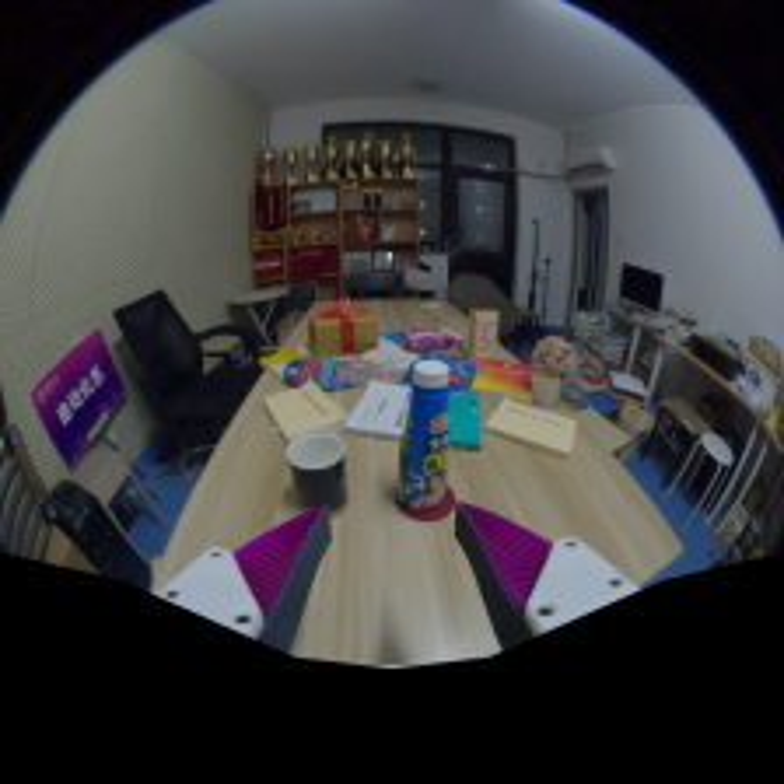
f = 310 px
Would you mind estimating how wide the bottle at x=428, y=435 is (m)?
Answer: Best guess: 0.05 m.
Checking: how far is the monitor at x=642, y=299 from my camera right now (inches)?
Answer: I'd estimate 77 in.
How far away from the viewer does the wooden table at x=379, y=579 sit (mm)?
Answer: 321 mm from the camera.
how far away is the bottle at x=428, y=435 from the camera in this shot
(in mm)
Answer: The bottle at x=428, y=435 sits about 365 mm away.
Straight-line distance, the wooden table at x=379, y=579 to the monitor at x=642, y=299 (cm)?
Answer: Roughly 297 cm in a straight line.
